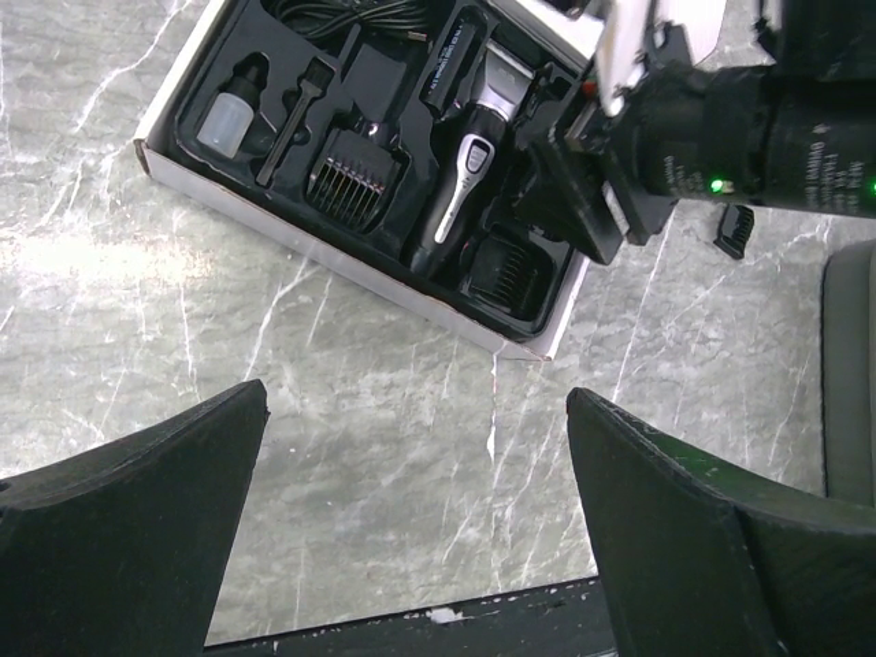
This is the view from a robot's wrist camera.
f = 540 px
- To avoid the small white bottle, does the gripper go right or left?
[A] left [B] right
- [B]
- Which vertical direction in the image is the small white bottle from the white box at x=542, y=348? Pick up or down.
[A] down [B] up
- [B]
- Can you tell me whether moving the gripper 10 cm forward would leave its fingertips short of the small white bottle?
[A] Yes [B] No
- [A]
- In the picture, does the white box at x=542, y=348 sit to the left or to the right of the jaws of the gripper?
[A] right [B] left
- [A]
